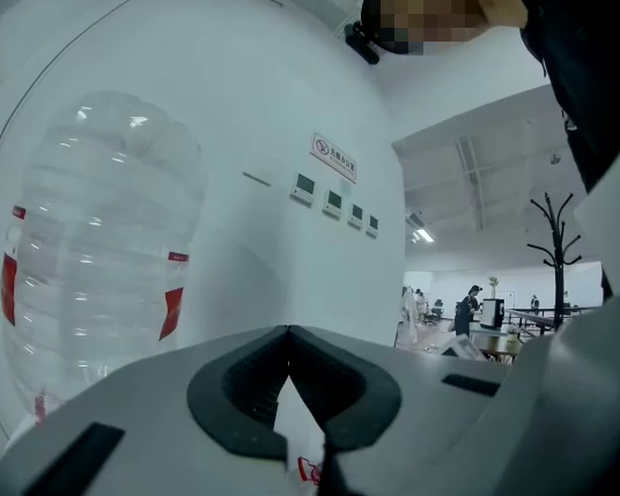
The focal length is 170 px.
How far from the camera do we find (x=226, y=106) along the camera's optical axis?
0.38m

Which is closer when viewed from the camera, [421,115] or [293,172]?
[293,172]

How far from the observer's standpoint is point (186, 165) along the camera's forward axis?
0.538ft

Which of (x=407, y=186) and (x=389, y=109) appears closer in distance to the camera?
(x=389, y=109)

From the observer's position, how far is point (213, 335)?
0.33 meters

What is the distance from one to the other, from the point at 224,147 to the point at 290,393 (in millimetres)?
724

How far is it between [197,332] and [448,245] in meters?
6.67

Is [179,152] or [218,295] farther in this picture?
[218,295]

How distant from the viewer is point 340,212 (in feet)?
2.06

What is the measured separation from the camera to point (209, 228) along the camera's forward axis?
0.35m

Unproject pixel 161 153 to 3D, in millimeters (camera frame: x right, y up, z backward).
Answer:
(-155, 102, -131)

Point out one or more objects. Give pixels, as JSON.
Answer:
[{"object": "jug", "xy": [93, 260]}]

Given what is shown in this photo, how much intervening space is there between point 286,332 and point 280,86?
77.6cm

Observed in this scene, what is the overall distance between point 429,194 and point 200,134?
14.470 feet

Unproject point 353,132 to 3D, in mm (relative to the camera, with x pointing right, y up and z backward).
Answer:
(224, 561, -755)

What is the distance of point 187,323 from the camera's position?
300 mm

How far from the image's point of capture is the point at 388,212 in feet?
2.87

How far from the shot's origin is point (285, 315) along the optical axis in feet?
1.50
